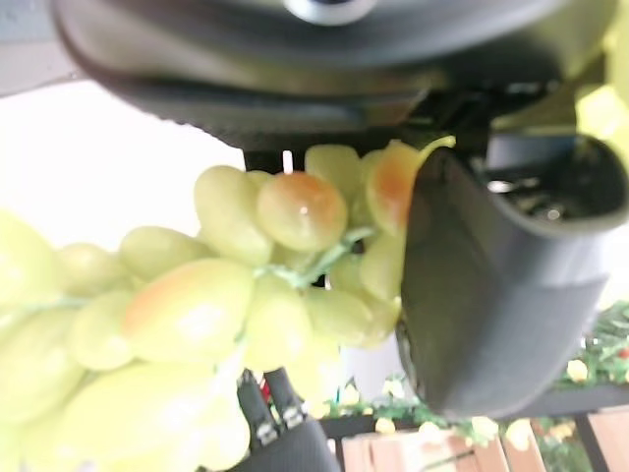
Can you tell how far the spot at pixel (51, 348) is from the camera? Use millimeters.
67
Depth to the spot at pixel (289, 343), please. Use millimeters.
69
What's the camera's distance to the spot at pixel (282, 193)? Use millimeters.
66
Checking: how far is the spot at pixel (289, 343) from the spot at pixel (282, 193)? Use millimeters.
35
From where this photo was taken, how far away is the spot at pixel (144, 237)? Use millimeters.
81
Give me the range from the camera to the spot at pixel (374, 184). Use millimeters.
73
